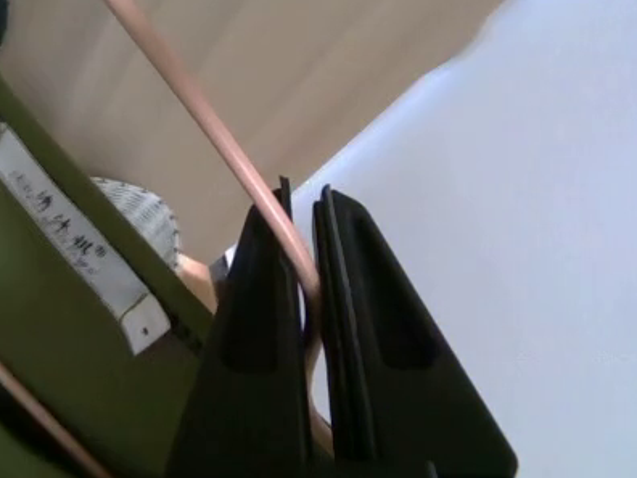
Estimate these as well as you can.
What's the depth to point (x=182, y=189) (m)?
1.147 meters
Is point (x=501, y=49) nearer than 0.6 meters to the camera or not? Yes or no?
no
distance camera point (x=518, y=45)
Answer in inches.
34.2 inches
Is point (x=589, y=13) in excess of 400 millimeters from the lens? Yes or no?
yes
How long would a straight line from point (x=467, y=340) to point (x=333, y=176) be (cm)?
42.5 centimeters
